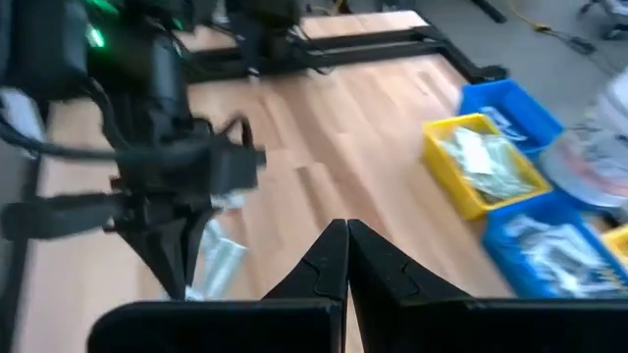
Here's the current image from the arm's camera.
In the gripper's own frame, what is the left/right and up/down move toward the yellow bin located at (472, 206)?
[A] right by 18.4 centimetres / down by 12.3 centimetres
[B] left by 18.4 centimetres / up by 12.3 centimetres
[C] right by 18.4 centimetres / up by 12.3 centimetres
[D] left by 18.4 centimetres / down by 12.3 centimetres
[A]
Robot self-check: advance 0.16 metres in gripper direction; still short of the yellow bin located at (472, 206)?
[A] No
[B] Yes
[B]
